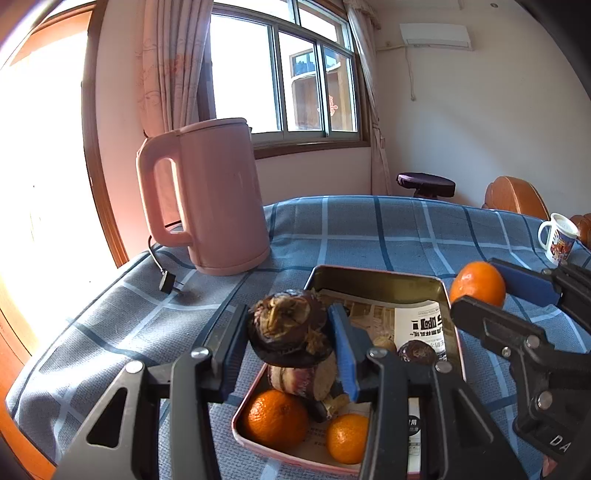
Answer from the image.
Which is farther away in this picture, the pink kettle at (218, 199) or the tray at (381, 275)? Answer in a sentence.
Answer: Ranking the pink kettle at (218, 199) and the tray at (381, 275) by depth, the farther comes out as the pink kettle.
How far into the scene is the spot at (318, 208), counting from the camera? Roughly is fine. Answer in a sentence.
Answer: The distance between the lens and the spot at (318, 208) is 0.43 meters.
What's the range from the camera to the spot at (372, 180)? Roughly is fine. Answer in a sentence.
Answer: The spot at (372, 180) lies at roughly 2.27 meters from the camera.
what is distance of the spot at (441, 356) to the camera
Roughly is fine. Answer in a sentence.
Answer: Measured from the camera, the spot at (441, 356) is 0.16 meters away.
Quick one: depth of the spot at (180, 98)? Roughly is fine. Answer in a sentence.
Answer: The spot at (180, 98) has a depth from the camera of 0.67 meters.
